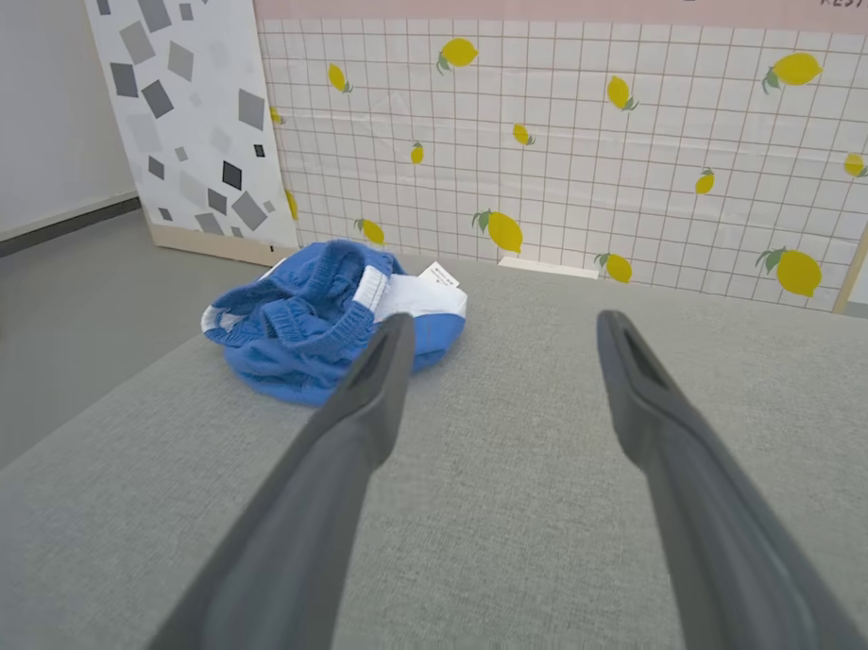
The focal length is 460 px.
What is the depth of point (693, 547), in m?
0.066
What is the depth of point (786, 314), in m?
0.418
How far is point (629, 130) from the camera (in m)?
0.867
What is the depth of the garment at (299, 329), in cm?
32.9
